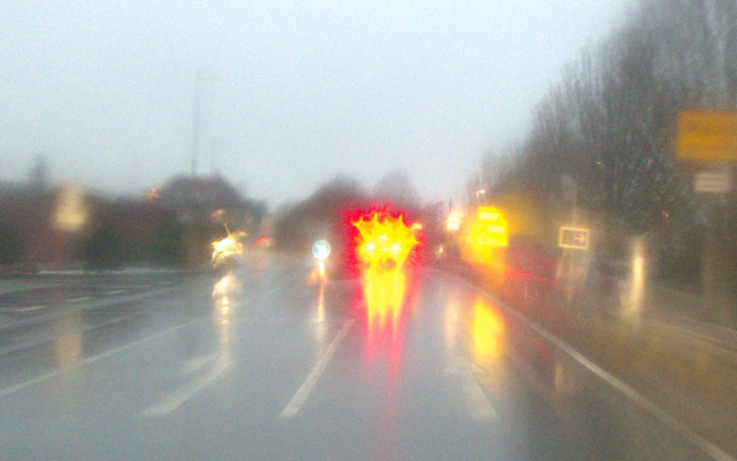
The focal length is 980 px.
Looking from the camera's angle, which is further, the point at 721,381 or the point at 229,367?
the point at 229,367

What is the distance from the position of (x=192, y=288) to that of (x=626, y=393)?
3300 centimetres

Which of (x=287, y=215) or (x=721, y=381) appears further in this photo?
(x=287, y=215)

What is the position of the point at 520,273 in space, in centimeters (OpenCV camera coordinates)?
(718, 194, 4605)

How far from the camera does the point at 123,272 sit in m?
36.9

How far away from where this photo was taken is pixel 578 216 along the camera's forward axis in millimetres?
24135

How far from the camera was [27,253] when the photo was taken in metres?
35.4

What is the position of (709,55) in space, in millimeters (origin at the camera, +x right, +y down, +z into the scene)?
(6502, -3189, 18251)

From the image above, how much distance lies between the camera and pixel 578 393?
24.0 metres

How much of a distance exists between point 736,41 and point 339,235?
1745cm

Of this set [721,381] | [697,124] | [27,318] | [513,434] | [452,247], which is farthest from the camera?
[452,247]

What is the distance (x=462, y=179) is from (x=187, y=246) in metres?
13.1

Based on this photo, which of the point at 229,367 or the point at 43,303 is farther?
the point at 43,303

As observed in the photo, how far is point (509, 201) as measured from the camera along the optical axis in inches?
1819

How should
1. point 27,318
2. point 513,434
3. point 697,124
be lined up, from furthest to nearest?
point 513,434
point 27,318
point 697,124

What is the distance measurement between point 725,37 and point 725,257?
4403mm

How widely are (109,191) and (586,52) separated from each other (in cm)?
1756

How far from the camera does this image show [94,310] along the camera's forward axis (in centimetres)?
3724

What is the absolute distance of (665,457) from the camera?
12.3m

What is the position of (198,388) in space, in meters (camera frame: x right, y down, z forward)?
(-1.73, 1.54, 10.22)

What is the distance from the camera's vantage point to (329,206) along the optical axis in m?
33.5

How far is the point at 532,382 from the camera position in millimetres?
45540

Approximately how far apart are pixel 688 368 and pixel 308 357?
72.5 feet
